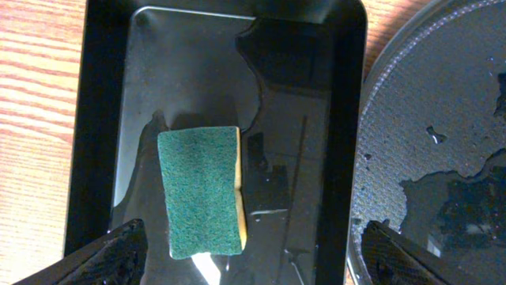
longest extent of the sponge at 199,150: 8.4 cm
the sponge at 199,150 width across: 5.1 cm
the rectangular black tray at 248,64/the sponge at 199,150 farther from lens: The rectangular black tray
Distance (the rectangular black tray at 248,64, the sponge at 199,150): 8.7 cm
